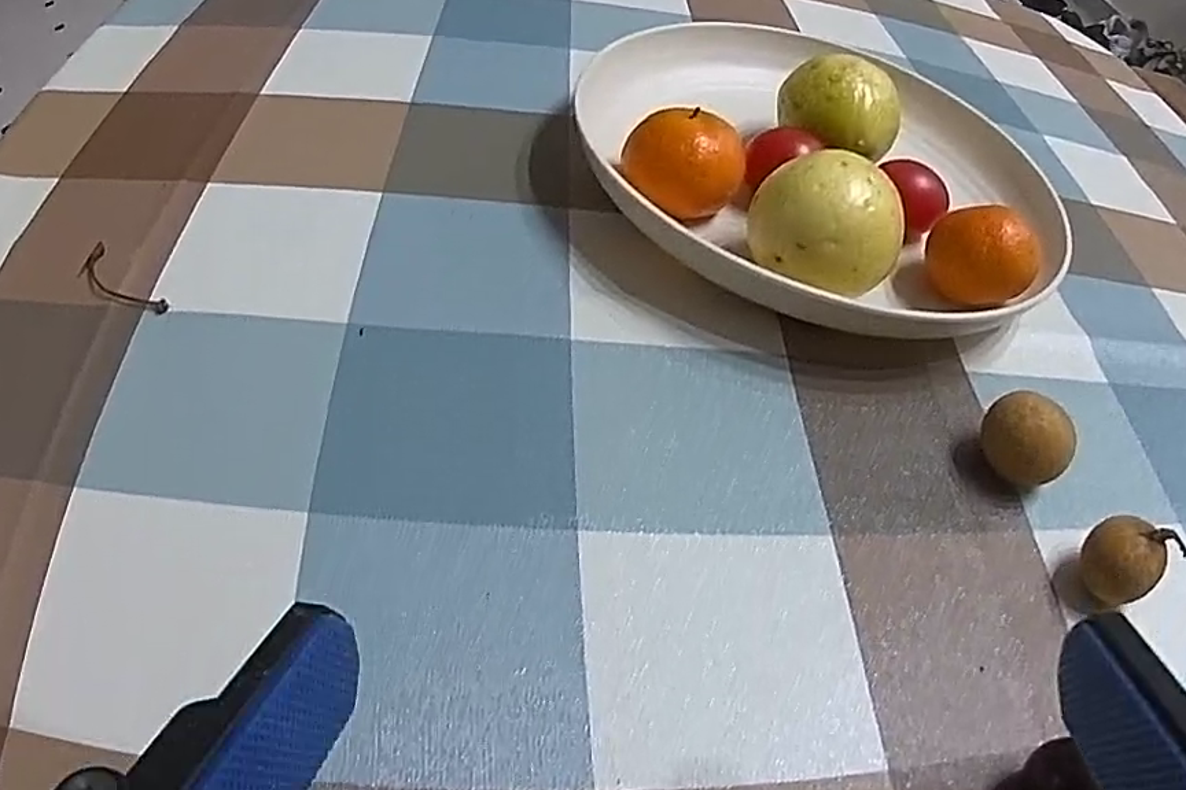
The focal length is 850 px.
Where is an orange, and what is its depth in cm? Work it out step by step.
Position in the image: (680, 155)
Opposite edges: (644, 118), (727, 200)
Size in pixels = sqrt((727 - 644)^2 + (200 - 118)^2) = 117 px
Real size ≈ 3.9 cm
Depth = focal length * real size / size in pixels = 850 * 3.9 / 117 = 28.3 cm
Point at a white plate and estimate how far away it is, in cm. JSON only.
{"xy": [726, 69], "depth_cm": 36.2}
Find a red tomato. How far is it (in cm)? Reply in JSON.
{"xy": [924, 192], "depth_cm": 29.7}
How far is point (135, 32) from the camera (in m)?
0.311
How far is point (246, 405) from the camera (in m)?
0.197
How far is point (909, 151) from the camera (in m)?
0.364
